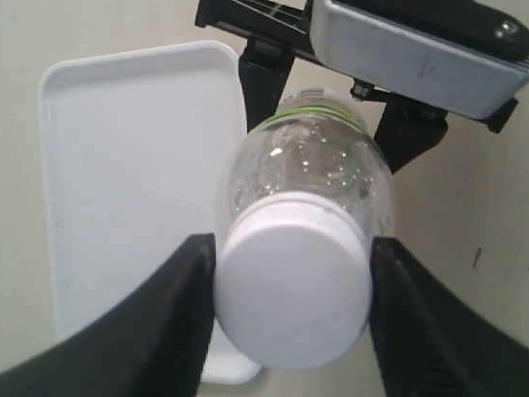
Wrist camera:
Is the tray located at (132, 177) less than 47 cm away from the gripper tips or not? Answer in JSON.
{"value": true}
